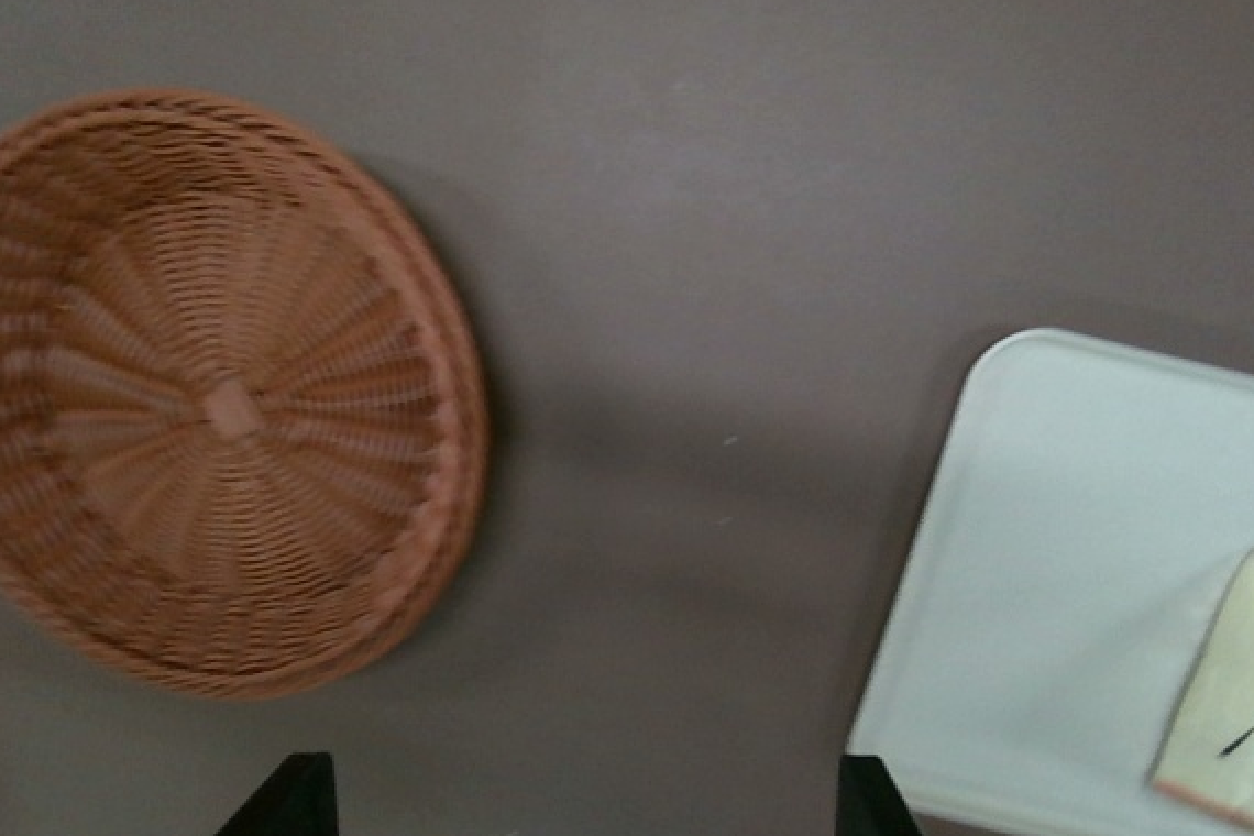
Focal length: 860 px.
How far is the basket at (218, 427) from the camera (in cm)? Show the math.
Real size ≈ 28.6 cm
Edge pixels: (217, 97), (217, 694)
Apparent size = 694 - 97 = 597 px
Depth = focal length * real size / apparent size = 860 * 28.6 / 597 = 41.2 cm
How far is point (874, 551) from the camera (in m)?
0.448
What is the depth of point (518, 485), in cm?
45.5
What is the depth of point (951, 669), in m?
0.459
